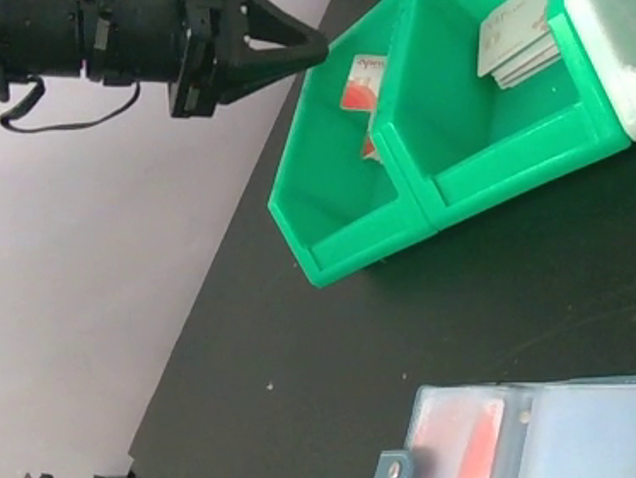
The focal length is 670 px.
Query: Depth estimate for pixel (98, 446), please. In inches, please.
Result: 29.3 inches
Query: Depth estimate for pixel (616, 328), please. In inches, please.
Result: 11.1 inches
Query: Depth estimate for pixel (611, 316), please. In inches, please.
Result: 11.3 inches
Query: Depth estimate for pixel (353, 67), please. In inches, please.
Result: 18.9 inches
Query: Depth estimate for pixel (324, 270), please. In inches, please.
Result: 17.7 inches
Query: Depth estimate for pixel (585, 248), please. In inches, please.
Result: 12.5 inches
